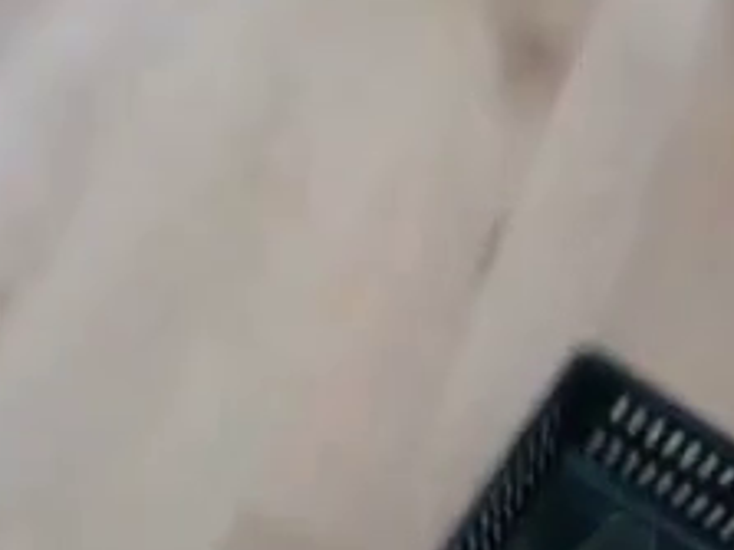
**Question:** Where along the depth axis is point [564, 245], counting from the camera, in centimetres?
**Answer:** About 40.0 cm.

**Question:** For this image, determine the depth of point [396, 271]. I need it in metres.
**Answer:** About 0.390 m.

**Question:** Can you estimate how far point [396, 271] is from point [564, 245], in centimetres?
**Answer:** About 6.4 cm.

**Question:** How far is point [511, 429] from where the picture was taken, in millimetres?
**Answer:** About 363 mm.

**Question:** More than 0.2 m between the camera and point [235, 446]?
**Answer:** Yes.

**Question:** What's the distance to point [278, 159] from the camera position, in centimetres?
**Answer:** About 41.1 cm.

